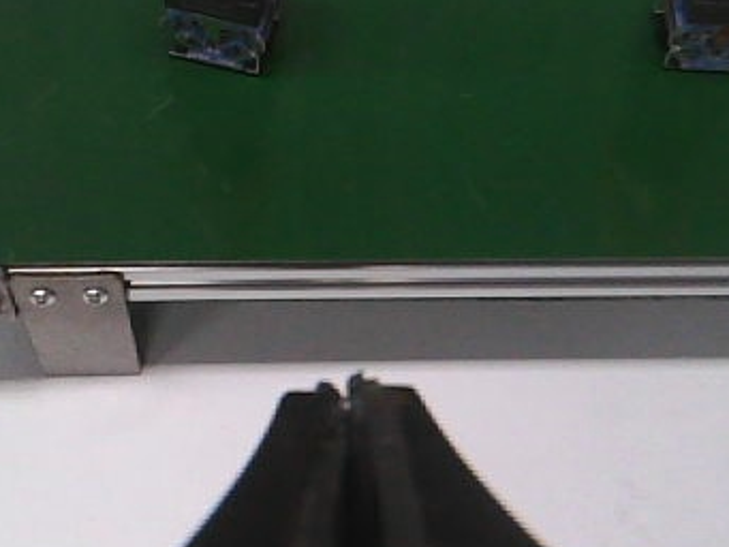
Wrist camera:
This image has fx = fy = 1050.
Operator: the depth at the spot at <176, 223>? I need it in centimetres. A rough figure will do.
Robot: around 32 centimetres
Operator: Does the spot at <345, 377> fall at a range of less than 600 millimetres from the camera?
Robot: yep
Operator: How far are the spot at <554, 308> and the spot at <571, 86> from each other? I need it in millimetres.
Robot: around 88 millimetres
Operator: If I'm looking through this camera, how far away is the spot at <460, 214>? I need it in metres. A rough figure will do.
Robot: around 0.33 metres
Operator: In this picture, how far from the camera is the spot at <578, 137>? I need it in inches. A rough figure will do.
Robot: around 14 inches
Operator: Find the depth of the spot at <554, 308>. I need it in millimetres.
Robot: around 402 millimetres
